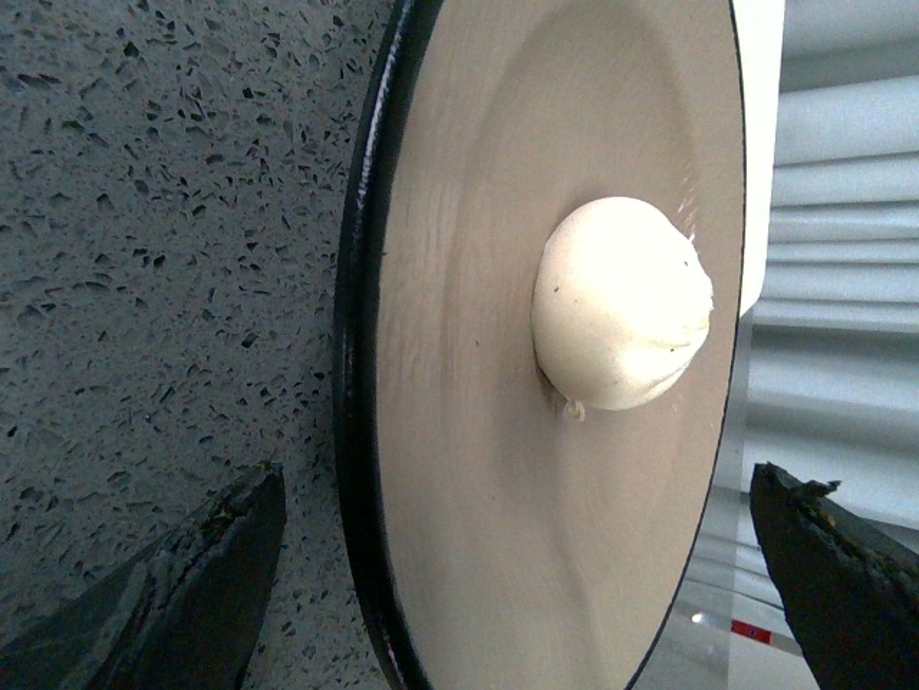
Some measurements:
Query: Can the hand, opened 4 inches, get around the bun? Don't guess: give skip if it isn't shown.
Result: yes
